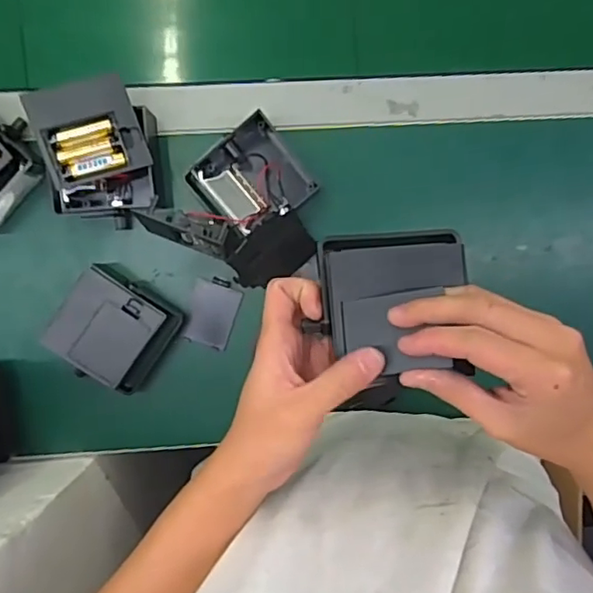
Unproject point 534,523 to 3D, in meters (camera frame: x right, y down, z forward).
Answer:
(0.157, 0.149, 0.358)

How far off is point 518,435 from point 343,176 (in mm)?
330

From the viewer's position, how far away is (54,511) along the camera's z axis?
490mm

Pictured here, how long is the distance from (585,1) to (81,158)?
543 mm

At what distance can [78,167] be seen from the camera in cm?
51.0

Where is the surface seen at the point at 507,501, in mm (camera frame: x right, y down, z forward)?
(140, 136, 363)

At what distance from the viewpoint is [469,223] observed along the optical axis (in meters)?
0.562

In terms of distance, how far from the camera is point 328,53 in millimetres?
884

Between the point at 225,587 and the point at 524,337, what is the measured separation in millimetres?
206

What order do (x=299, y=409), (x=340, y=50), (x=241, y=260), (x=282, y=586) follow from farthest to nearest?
(x=340, y=50) → (x=241, y=260) → (x=299, y=409) → (x=282, y=586)

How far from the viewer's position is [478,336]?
290mm

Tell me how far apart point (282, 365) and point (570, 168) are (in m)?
0.389

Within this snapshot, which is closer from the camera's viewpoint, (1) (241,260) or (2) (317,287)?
(2) (317,287)

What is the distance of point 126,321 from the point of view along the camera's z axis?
52.9cm

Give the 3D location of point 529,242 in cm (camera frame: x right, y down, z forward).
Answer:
(23.1, -5.2, 56.0)

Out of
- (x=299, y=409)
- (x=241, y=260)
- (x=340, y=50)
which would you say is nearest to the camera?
(x=299, y=409)

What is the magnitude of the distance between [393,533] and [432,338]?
111 mm

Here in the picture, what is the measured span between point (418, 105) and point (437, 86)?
2.5 centimetres

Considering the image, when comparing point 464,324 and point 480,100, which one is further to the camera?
point 480,100

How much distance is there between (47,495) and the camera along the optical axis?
0.499 metres

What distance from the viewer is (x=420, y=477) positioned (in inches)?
14.08

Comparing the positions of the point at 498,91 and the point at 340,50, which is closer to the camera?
the point at 498,91

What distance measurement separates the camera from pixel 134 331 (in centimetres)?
53.0
